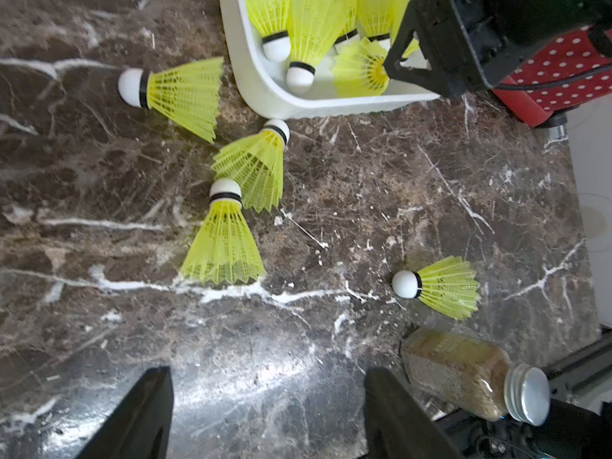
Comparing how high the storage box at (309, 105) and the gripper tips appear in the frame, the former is higher.
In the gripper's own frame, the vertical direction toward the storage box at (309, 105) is up.
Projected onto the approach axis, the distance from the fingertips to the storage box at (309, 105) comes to 206 millimeters.
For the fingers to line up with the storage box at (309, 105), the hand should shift 35 millimeters to the right.
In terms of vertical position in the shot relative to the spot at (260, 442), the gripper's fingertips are further up.
